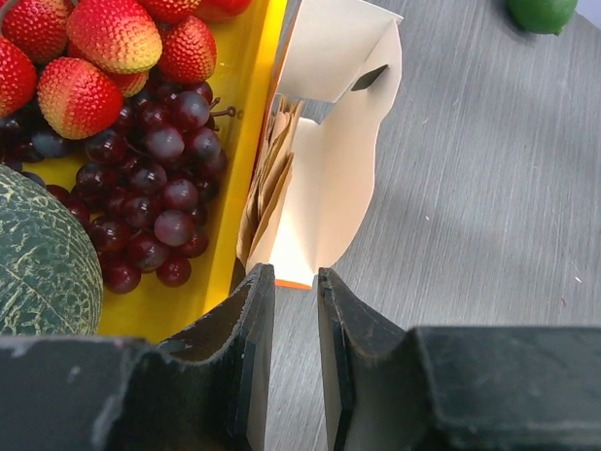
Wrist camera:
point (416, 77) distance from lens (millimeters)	371
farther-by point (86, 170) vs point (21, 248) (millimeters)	90
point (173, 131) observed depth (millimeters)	204
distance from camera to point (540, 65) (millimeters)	442
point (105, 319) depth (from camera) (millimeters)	236
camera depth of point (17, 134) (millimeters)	206
